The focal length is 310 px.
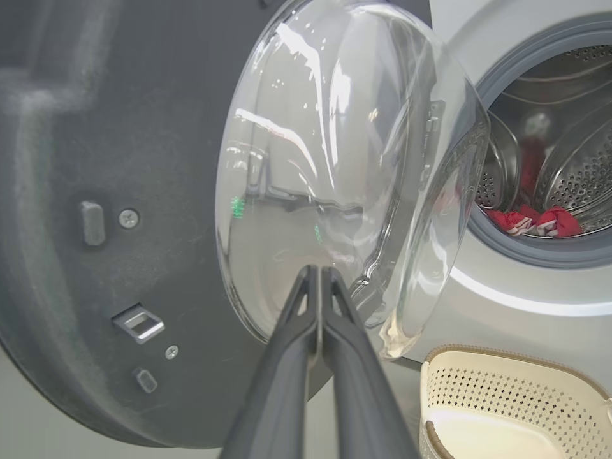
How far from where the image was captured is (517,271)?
452mm

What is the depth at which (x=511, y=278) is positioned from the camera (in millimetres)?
459

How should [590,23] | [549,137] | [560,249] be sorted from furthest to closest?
[549,137], [560,249], [590,23]

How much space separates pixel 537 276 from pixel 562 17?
0.338 m

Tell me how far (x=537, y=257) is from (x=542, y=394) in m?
0.227

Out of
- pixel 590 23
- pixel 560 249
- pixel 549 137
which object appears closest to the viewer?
pixel 590 23

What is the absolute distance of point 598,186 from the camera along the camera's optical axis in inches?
23.86

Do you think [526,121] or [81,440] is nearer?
[81,440]

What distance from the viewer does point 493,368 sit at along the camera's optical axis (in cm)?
47.7

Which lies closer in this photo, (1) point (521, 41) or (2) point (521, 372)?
(1) point (521, 41)

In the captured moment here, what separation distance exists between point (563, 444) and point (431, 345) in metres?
0.234

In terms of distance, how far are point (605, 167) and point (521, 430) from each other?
1.764 ft

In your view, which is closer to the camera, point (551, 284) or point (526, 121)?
point (551, 284)

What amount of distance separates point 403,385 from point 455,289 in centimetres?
20.7

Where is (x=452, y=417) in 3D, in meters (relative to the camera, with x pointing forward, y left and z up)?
(0.504, -0.244, -0.313)

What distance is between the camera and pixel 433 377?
1.548 ft

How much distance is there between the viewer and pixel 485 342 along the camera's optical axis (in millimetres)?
505

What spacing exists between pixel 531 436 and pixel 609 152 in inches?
21.96

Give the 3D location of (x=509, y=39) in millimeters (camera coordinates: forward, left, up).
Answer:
(347, -242, 227)

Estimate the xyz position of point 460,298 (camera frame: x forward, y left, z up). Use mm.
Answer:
(494, -251, -112)

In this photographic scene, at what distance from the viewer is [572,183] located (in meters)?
0.628

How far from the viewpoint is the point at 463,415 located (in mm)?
504

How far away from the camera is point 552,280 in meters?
0.434
